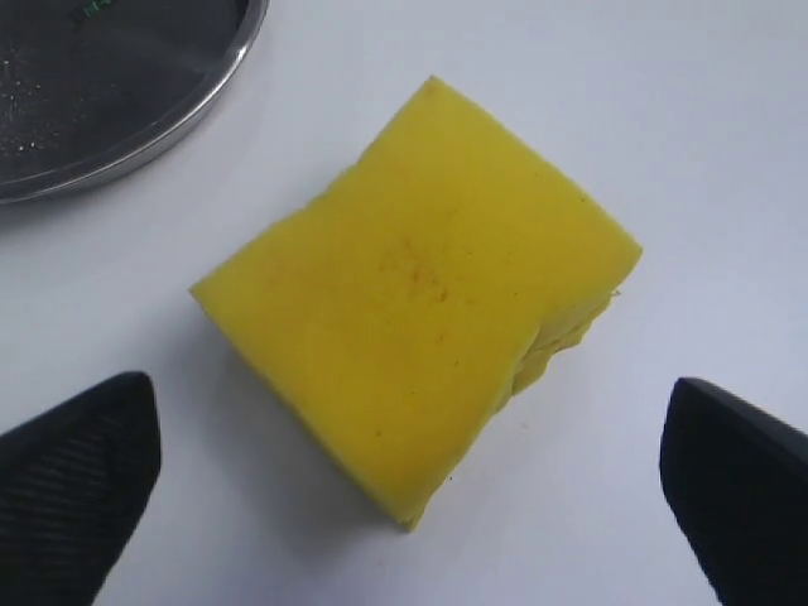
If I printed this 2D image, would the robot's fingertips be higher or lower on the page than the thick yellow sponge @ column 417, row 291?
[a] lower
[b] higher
[a]
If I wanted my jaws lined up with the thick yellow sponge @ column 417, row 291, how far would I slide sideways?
0.4 cm to the right
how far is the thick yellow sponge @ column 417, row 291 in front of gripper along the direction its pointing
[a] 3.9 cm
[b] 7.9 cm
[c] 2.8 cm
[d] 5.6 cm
[b]
